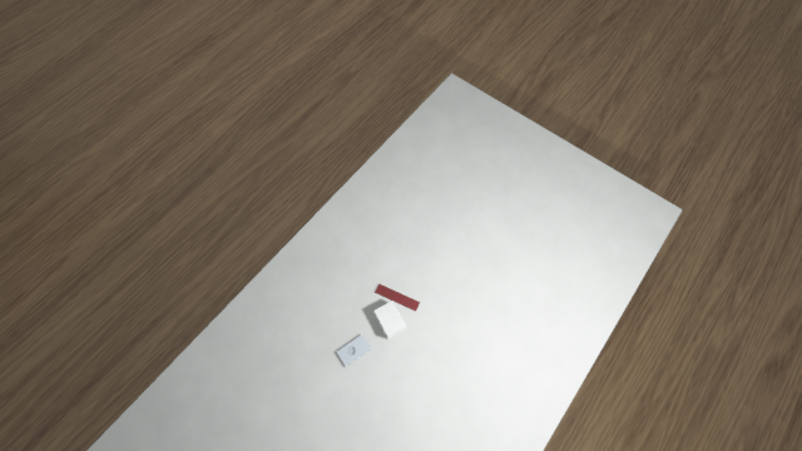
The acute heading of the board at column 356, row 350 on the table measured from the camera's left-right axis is 35°.
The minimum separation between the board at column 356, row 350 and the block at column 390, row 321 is 0.041 m.
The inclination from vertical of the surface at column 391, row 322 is 89°.
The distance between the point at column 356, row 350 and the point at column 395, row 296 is 0.144 m.
